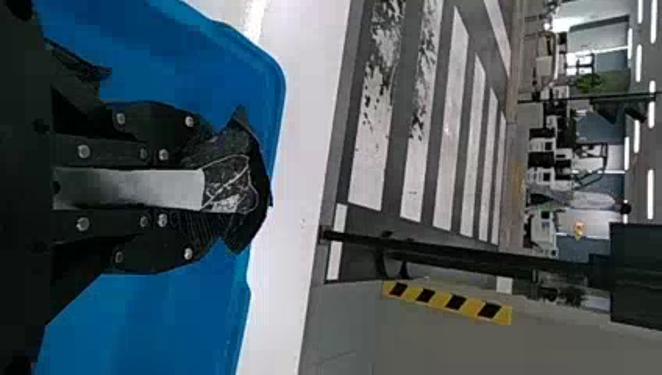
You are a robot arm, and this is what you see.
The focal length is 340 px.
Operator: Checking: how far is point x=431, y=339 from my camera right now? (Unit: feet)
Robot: 6.7
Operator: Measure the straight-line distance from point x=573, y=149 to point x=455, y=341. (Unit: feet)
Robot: 28.0
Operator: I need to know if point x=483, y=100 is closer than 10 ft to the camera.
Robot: No
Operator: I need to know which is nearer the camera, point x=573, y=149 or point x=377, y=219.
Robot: point x=377, y=219
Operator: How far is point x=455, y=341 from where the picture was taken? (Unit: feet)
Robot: 6.5
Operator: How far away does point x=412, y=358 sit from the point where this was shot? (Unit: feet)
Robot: 6.9
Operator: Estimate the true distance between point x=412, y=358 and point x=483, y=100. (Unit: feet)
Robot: 11.7
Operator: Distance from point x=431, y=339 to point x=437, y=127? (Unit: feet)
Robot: 6.0
